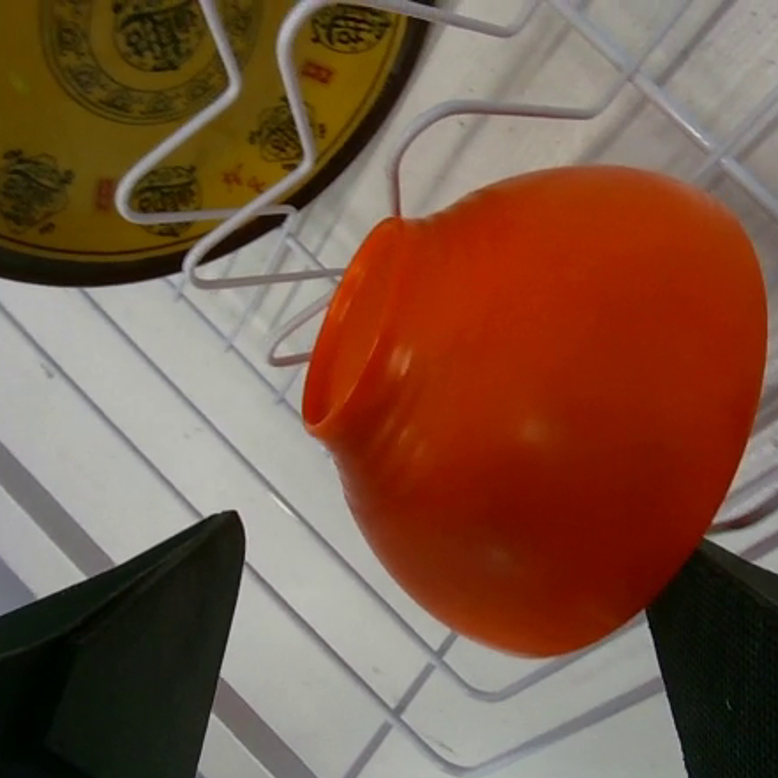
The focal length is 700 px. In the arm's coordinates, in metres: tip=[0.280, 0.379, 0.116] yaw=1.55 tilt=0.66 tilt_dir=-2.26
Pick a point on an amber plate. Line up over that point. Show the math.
Amber plate: at (11, 110)
Where the gripper would land: (596, 368)
Offset right in the image ~ -0.115 m
Offset up in the image ~ 0.078 m
Image right, in the arm's axes = (cos(yaw), sin(yaw)) = (cos(1.55), sin(1.55)) = (0.021, 1.000)
Image up, in the arm's axes = (-sin(yaw), cos(yaw)) = (-1.000, 0.021)
Move = offset right * image right + offset up * image up = -0.115 * (0.021, 1.000) + 0.078 * (-1.000, 0.021) = (-0.080, -0.113) m
New position = tip + move = (0.280, 0.379) + (-0.080, -0.113) = (0.200, 0.266) m
Distance to move = sqrt((-0.080)**2 + (-0.113)**2) = 0.138 m
Lined up already (within 0.02 m)? 0.138 >= 0.02, so no
